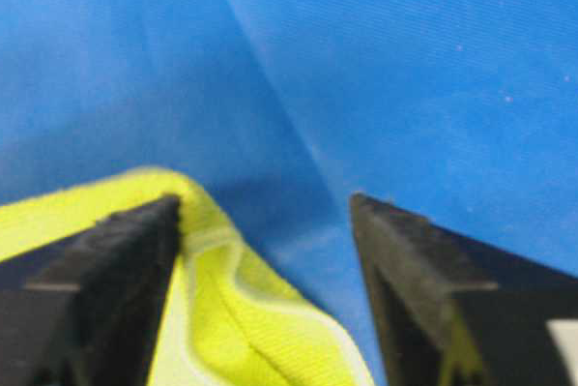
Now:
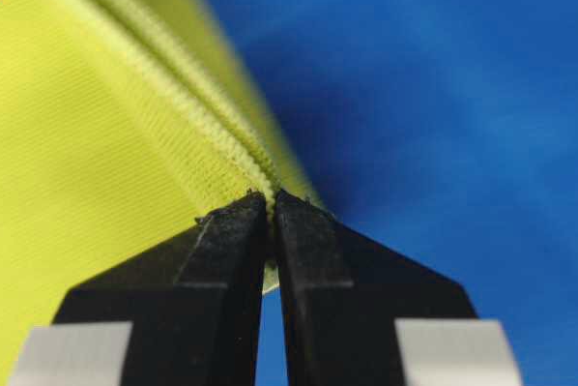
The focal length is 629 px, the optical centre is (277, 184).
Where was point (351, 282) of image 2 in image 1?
on the gripper
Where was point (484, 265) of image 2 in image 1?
out of view
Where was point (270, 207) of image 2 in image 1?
on the gripper
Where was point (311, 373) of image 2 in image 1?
on the gripper
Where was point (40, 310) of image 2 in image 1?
out of view
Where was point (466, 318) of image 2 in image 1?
on the gripper
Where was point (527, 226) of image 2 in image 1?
out of view
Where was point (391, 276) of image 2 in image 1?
on the gripper
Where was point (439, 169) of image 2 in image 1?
out of view
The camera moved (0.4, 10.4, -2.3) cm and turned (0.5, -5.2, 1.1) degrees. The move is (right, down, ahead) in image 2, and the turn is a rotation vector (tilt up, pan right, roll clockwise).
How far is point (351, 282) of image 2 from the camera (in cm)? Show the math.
Match in image 1: it moves with the camera, so can't triangulate
Estimated depth ~ 9.0 cm
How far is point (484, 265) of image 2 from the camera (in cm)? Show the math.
Match in image 1: out of view, so can't triangulate
Estimated depth ~ 24.3 cm
